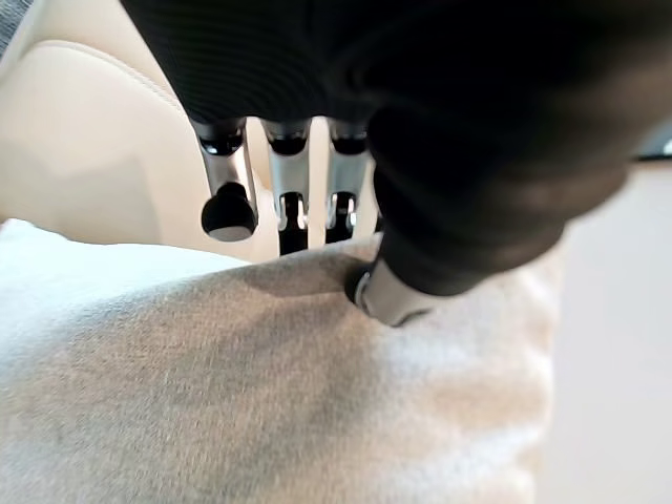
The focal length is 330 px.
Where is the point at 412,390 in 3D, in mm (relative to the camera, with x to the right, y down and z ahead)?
(22, 38, 107)

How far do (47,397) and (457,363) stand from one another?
13.0 centimetres

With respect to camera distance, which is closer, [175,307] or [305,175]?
[175,307]

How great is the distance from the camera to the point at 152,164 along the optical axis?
1.118 feet

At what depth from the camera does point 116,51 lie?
1.028 feet

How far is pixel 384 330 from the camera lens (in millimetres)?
114

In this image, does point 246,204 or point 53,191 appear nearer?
point 246,204

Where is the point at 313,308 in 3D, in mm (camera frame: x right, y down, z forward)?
(-10, 13, 116)

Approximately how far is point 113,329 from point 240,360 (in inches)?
1.68

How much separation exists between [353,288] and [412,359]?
0.032 meters

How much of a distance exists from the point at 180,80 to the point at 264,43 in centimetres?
2.7

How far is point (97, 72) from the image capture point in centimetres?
30.5

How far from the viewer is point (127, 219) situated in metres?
0.328

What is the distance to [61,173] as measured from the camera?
11.34 inches

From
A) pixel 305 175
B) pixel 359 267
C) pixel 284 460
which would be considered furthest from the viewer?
pixel 305 175

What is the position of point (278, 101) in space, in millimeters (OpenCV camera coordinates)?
(-15, -41, 79)

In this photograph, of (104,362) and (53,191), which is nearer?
(104,362)

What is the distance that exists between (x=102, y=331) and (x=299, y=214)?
3.74 inches

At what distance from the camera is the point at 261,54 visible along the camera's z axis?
0.209 ft

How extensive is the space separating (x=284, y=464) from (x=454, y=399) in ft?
0.188

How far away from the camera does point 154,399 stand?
9.9 cm

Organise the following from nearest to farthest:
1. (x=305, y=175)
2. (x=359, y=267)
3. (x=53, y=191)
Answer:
(x=359, y=267), (x=305, y=175), (x=53, y=191)

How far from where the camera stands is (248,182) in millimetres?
136
